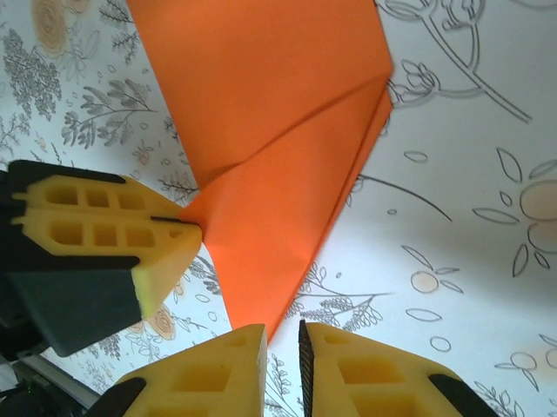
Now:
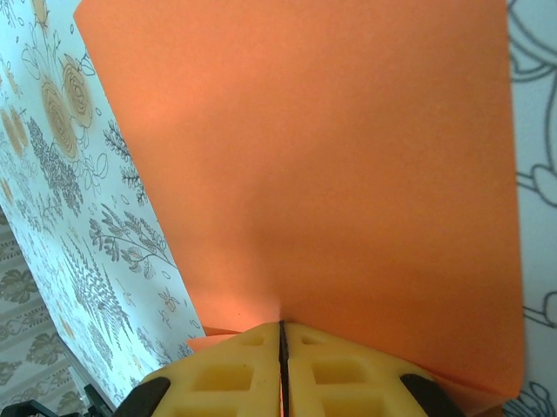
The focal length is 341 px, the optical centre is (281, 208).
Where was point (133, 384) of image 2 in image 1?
hidden
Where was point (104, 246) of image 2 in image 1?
[79, 136]
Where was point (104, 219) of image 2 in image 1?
[83, 104]
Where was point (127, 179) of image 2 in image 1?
[117, 45]
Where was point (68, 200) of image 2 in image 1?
[41, 106]
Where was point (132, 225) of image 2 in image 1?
[115, 92]
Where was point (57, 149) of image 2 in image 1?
[39, 51]
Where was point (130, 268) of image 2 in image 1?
[106, 143]
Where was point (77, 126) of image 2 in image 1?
[69, 15]
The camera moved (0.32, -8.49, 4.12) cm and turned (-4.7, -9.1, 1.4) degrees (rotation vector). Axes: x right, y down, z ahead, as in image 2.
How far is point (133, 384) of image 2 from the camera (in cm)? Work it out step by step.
Match in image 1: hidden, so can't triangulate
Estimated depth ≈ 27.5 cm
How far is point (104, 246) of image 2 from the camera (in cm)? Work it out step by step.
Match in image 1: (79, 136)
Lens distortion: small
Without the rotation = (79, 136) rotated by (4.7, 9.1, -1.4) degrees = (141, 117)
Shift in y = 117 - 246 = -129 px
Pixels from centre = 117 - 208 = -91 px
Depth = (focal length × move down - pixels from centre × move ahead) / shift = (341 × (-8.49) - (-91) × 4.12) / (-129) = (-2895.09 - (-374.92)) / (-129) = -2520.17 / (-129) = 19.5 cm
